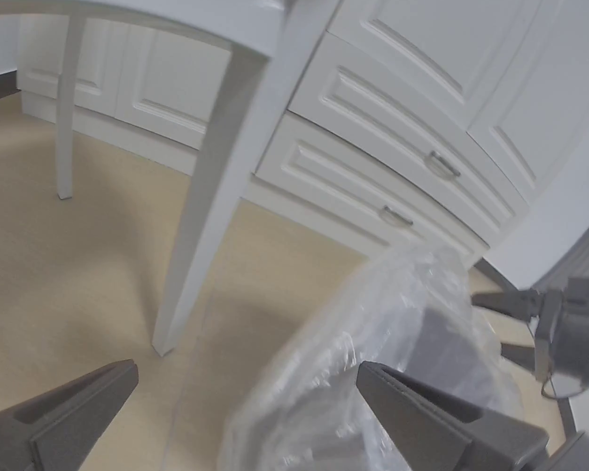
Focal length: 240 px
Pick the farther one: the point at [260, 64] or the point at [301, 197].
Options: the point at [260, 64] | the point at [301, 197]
the point at [301, 197]
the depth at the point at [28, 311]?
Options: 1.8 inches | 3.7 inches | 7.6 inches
7.6 inches
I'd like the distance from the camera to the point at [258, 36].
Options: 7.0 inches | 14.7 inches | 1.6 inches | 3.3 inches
3.3 inches
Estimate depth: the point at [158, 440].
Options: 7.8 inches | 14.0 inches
7.8 inches
